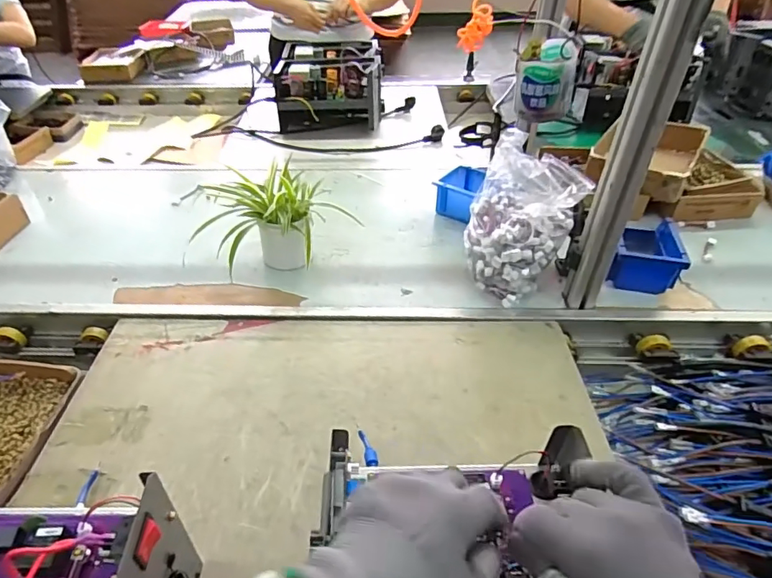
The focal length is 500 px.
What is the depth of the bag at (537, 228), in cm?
78.8
